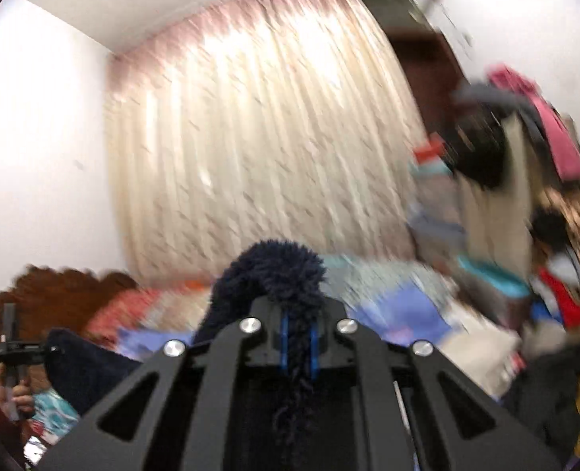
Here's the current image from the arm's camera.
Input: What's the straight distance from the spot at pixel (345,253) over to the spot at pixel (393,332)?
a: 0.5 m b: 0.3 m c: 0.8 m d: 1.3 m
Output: c
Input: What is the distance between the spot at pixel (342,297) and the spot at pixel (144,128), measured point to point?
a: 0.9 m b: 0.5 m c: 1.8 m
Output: c
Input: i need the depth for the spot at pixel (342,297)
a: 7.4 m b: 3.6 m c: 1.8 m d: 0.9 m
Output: d
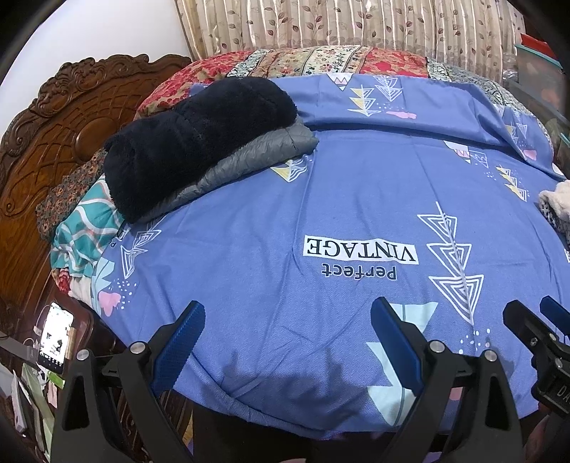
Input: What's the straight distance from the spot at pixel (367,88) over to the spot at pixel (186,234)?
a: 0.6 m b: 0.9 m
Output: a
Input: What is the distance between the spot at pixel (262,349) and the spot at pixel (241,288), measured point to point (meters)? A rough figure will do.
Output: 0.1 m.
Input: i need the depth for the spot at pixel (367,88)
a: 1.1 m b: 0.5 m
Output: b
